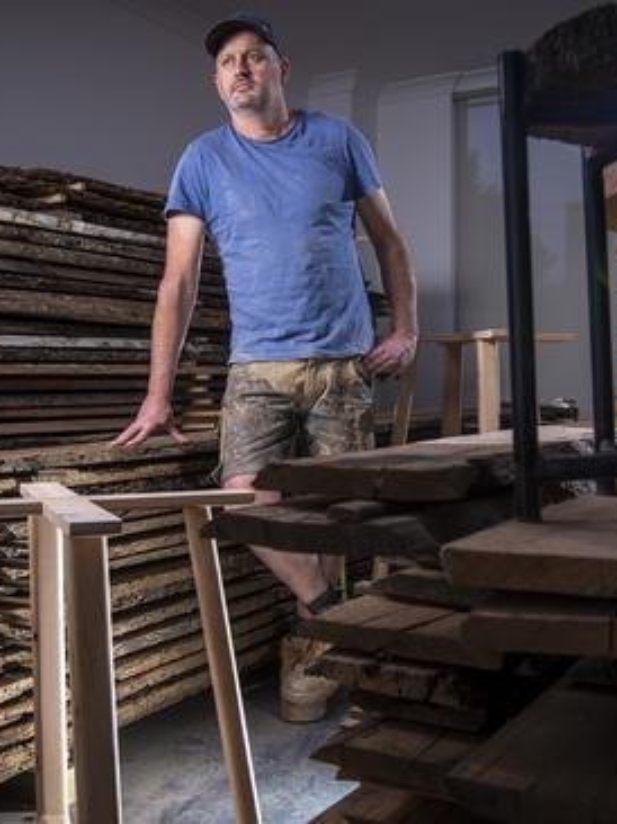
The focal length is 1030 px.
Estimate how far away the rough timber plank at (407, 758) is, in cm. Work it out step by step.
Opposite edges: (314, 757), (480, 740)
Physical span ≈ 21.2 cm
Apparent span = √((480 - 314)² + (757 - 740)²) = 167 px
Distance = focal length · physical span / apparent span = 1030 · 21.2 / 167 = 130.8 cm
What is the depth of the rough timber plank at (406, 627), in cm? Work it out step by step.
Opposite edges: (306, 626), (505, 655)
Physical span ≈ 27.0 cm
Apparent span = √((505 - 306)² + (655 - 626)²) = 201 px
Distance = focal length · physical span / apparent span = 1030 · 27.0 / 201 = 138.4 cm
